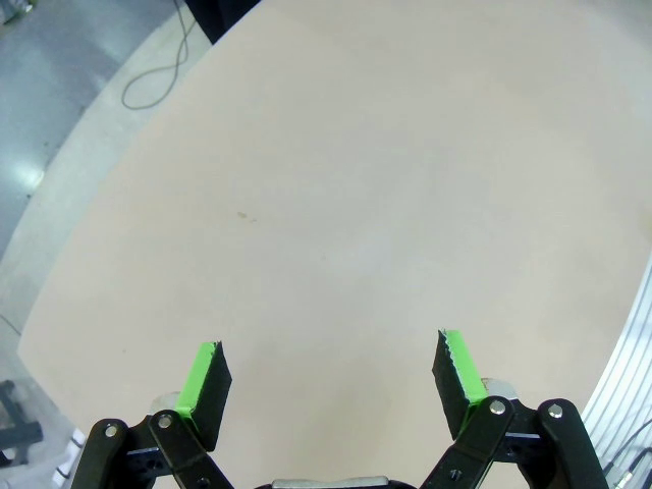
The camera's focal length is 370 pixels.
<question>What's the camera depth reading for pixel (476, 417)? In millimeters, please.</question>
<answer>The depth is 86 mm.</answer>
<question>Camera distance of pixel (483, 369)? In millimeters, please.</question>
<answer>Somewhere near 331 mm.</answer>
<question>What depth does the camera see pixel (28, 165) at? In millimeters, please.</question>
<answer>Its depth is about 1442 mm.</answer>
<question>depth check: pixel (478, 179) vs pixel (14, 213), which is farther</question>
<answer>Pixel (14, 213) lies farther out.</answer>
